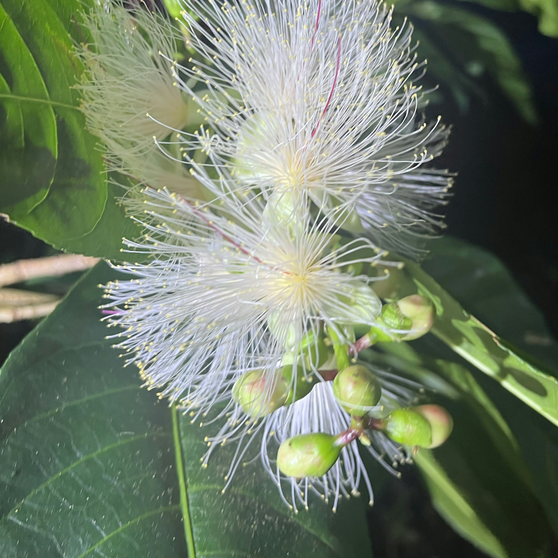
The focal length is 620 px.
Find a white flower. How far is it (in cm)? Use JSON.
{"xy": [231, 293], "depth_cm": 12.7}
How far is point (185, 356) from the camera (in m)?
0.131
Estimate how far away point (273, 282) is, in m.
0.127
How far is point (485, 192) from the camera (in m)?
0.191
